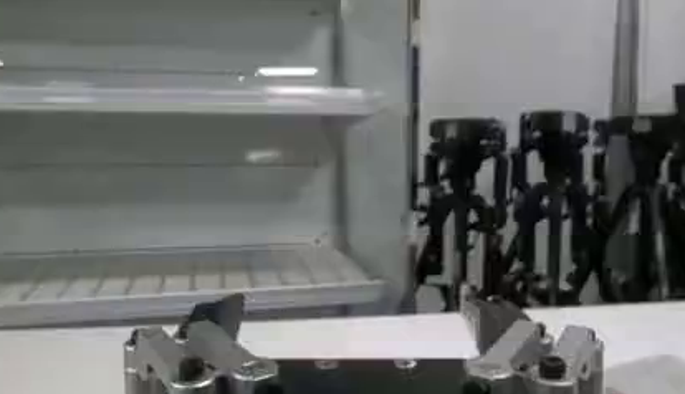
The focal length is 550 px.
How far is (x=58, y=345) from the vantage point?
0.57 meters

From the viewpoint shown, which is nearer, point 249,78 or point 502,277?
point 502,277

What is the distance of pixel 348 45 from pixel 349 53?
0.03m

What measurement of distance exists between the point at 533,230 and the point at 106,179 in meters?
1.01

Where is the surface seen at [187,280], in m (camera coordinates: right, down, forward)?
(-0.306, 0.164, 1.071)

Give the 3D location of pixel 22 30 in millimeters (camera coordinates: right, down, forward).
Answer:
(-743, -385, 1217)

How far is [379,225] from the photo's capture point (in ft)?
3.62

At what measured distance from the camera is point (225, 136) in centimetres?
132.9

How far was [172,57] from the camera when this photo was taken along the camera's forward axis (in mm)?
1316

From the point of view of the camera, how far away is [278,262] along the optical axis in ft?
3.99

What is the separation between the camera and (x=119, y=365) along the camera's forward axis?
52.7cm

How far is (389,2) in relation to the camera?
1025mm

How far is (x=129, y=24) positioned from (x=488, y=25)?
1097 mm

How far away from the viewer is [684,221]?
143.6 cm

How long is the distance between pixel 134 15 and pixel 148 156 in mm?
342

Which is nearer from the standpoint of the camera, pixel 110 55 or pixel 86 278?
pixel 86 278

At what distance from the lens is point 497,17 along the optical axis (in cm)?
175.6

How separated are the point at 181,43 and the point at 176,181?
339 mm

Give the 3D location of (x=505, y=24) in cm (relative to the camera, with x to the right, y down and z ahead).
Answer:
(52.7, -56.2, 176.7)

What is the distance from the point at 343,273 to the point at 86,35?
0.82 metres

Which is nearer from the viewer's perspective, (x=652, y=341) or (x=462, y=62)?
(x=652, y=341)

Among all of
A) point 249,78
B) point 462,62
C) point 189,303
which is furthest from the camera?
point 462,62

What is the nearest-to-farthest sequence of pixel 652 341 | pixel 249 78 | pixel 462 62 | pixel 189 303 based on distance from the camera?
pixel 652 341 → pixel 189 303 → pixel 249 78 → pixel 462 62
